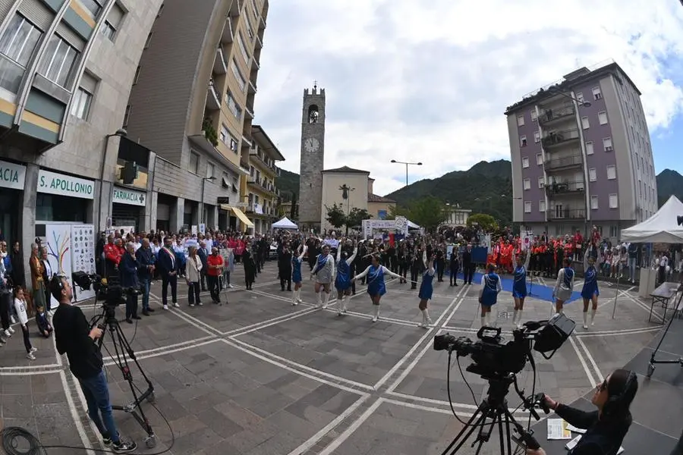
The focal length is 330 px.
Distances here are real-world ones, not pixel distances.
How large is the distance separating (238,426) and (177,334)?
13.9 ft

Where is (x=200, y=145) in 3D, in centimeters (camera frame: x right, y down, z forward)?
(-955, -559, 2239)

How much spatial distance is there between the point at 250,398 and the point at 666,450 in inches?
206

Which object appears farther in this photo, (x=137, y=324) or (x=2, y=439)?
(x=137, y=324)

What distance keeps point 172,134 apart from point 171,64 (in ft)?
15.8

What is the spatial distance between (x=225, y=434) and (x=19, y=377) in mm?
3803

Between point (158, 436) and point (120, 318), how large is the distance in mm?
5931

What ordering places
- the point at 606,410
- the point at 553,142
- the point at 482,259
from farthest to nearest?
the point at 553,142 → the point at 482,259 → the point at 606,410

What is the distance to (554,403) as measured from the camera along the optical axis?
2.64 meters

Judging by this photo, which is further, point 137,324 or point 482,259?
point 482,259

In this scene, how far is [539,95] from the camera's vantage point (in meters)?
40.2

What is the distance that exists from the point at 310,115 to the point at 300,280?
66932mm

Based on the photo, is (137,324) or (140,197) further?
(140,197)

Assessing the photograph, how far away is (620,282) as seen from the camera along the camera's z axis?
1642 centimetres

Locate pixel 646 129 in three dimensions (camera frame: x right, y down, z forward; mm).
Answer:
(38637, -12462, 41844)

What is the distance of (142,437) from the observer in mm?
3959

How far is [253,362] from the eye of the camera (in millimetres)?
6301

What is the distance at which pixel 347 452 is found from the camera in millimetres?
3854

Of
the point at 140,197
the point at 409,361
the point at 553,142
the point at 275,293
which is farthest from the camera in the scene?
the point at 553,142

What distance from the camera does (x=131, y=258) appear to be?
28.2 ft

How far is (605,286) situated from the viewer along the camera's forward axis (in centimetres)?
1591

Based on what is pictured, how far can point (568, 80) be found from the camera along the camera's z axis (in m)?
36.6

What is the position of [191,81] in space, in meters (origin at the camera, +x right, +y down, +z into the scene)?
(-9.31, -9.08, 20.50)
